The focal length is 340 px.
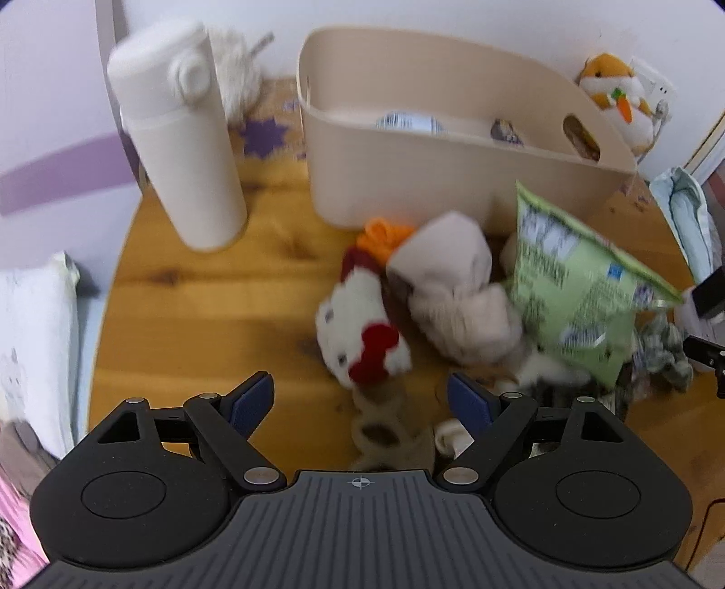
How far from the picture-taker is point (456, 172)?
0.673ft

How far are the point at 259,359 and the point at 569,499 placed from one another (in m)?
0.215

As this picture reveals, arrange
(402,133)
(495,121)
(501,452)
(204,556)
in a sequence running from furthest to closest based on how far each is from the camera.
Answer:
(495,121)
(402,133)
(501,452)
(204,556)

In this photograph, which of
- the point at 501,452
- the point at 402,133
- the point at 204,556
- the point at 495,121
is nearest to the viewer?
the point at 204,556

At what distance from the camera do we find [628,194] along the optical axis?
346 millimetres

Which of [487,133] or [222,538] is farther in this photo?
[487,133]

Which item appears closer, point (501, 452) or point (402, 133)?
point (501, 452)

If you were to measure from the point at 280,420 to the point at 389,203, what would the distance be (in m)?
0.168

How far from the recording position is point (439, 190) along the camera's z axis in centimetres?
22.3

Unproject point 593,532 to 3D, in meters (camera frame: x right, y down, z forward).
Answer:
(0.040, 0.040, 0.039)

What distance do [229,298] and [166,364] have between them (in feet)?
0.239

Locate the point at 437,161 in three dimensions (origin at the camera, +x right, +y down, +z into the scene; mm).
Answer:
(46, -92, 196)

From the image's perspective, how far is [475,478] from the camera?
61mm

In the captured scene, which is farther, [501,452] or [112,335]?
[112,335]

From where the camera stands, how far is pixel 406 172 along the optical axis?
0.676 feet

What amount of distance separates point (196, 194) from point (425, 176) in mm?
162

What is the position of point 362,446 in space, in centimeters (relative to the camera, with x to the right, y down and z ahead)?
(-0.2, 8.8, 20.3)

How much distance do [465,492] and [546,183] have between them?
0.234 m

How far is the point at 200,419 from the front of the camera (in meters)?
0.083

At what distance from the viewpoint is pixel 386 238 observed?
24.6 cm

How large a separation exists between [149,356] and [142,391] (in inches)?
1.14

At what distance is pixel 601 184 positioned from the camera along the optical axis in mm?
211

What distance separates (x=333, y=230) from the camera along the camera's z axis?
0.286 m
